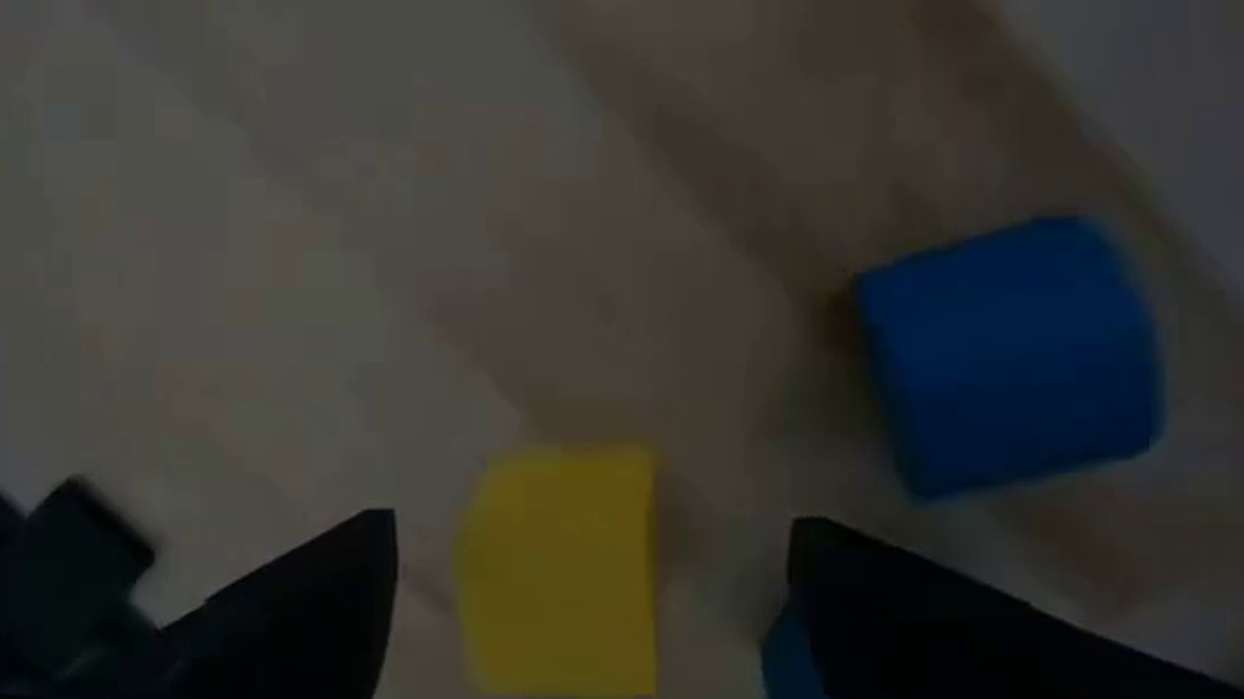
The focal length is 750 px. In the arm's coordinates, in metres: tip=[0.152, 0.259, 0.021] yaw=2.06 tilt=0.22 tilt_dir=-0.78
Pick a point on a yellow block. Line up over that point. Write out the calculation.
Yellow block: pixel (561, 566)
Going straight down, the gripper lands at: (610, 517)
Offset right in the picture ≈ -0.007 m
Offset up in the picture ≈ -0.007 m
Picture right, in the arm's axes = (cos(yaw), sin(yaw)) = (cos(2.06), sin(2.06)) = (-0.470, 0.883)
Picture up, in the arm's axes = (-sin(yaw), cos(yaw)) = (-0.883, -0.470)
Move = offset right * picture right + offset up * picture up = -0.007 * (-0.470, 0.883) + (-0.007) * (-0.883, -0.470) = (0.009, -0.003) m
New position = tip + move = (0.152, 0.259) + (0.009, -0.003) = (0.161, 0.256) m
Distance to move = sqrt(0.009^2 + (-0.003)^2) = 0.009 m
Lined up to begin with (within 0.02 m)? 0.009 < 0.02, so yes
